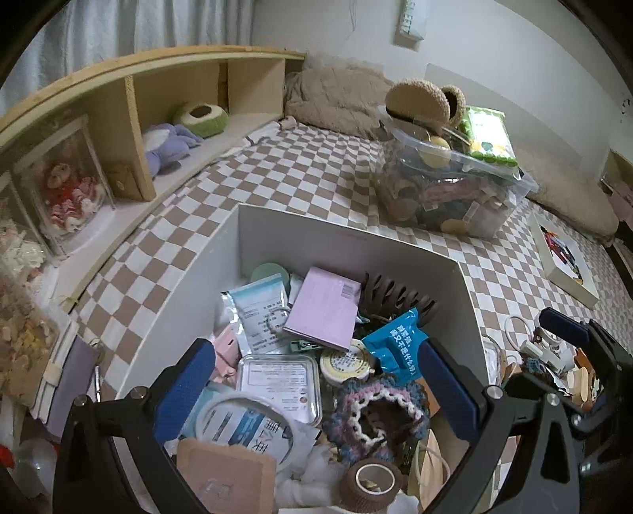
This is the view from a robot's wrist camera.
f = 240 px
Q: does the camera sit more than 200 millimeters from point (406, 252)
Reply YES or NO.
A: YES
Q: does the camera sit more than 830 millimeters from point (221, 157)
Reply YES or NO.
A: NO
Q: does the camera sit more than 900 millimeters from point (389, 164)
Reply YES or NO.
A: NO
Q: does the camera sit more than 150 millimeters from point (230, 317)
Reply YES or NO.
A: YES
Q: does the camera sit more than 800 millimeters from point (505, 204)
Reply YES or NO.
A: NO
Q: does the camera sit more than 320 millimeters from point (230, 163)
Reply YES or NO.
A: YES
